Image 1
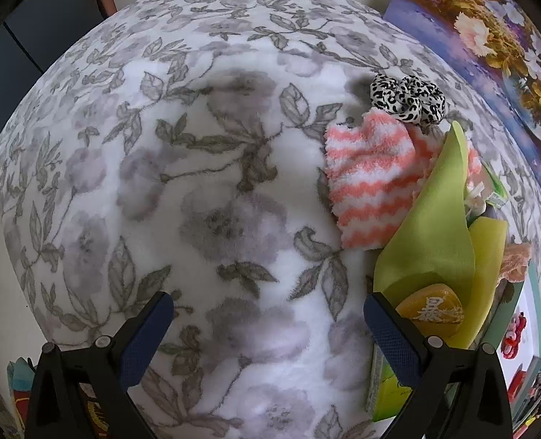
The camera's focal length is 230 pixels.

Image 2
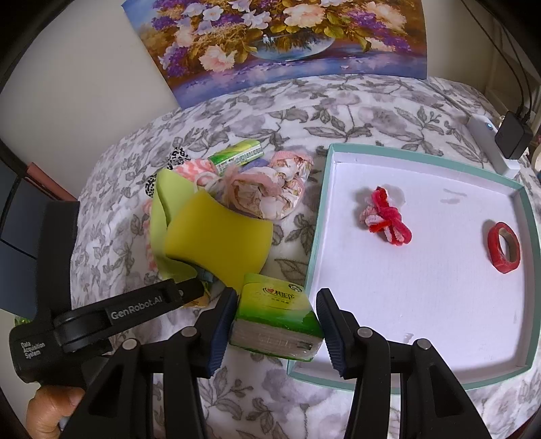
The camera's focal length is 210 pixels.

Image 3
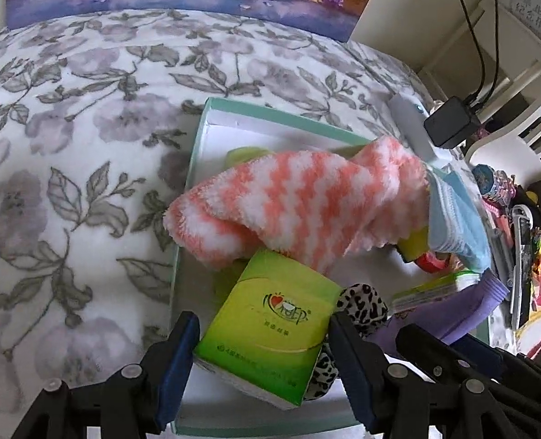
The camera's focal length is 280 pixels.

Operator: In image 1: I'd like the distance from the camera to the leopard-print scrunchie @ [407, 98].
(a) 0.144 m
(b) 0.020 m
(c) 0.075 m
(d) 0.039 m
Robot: (a) 0.144 m
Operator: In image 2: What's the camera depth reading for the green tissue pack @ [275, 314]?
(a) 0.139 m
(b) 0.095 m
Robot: (b) 0.095 m
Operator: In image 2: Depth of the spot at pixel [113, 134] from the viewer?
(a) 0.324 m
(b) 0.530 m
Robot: (b) 0.530 m
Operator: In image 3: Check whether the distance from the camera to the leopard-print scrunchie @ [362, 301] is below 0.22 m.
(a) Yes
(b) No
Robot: (a) Yes
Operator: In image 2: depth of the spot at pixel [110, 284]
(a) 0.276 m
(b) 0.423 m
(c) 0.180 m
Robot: (a) 0.276 m
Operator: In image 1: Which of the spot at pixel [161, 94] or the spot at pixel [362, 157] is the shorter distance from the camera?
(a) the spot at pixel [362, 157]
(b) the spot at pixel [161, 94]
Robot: (a) the spot at pixel [362, 157]
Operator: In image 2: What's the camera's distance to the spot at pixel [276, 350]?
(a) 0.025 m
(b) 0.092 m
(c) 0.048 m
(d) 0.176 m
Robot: (b) 0.092 m
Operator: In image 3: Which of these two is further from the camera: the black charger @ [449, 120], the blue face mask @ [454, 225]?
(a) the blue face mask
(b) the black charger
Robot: (b) the black charger
